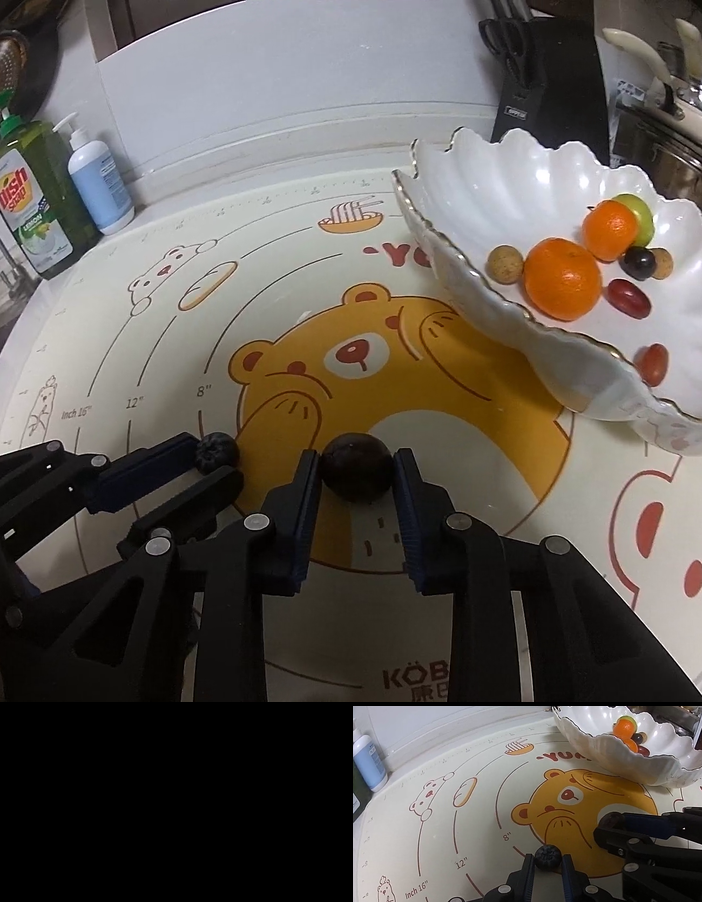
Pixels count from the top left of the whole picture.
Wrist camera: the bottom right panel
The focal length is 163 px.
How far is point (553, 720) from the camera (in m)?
0.366
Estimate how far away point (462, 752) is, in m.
0.262
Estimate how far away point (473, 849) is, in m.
0.138
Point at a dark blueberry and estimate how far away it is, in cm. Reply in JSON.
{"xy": [548, 856], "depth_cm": 12.0}
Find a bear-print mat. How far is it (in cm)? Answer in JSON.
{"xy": [486, 833], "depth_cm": 15.0}
